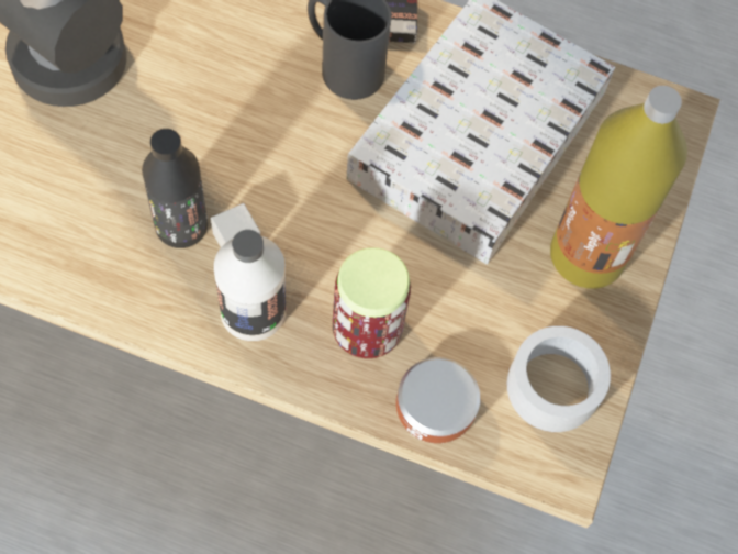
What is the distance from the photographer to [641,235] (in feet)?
4.012

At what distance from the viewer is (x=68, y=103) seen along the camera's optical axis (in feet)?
4.490

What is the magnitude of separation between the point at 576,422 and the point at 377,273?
10.32 inches

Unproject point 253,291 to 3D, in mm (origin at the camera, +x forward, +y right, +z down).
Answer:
(1164, -112, 14)

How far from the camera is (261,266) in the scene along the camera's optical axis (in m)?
1.155

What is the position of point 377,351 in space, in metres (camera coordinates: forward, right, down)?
(1.244, 0.009, 0.077)

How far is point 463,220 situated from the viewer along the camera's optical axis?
1.280m

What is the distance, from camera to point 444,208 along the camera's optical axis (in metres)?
1.285

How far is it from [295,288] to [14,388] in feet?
2.668

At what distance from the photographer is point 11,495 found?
6.088 ft

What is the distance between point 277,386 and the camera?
1.249m

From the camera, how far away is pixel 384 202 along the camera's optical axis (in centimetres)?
134.8

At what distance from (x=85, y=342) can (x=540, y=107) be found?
953mm

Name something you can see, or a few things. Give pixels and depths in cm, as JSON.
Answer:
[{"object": "can", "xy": [437, 400], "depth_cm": 121.5}, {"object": "bottle", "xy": [619, 190], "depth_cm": 112.5}, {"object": "jar", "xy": [370, 302], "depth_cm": 115.8}, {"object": "mug", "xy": [348, 58], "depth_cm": 133.2}]

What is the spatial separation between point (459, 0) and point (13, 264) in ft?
4.163
